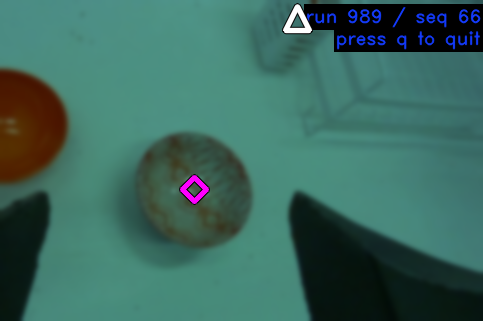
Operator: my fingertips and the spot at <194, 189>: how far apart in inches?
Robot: 11.1
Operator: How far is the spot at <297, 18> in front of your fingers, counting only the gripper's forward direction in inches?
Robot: 13.8
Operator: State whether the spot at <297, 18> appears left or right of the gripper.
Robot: right
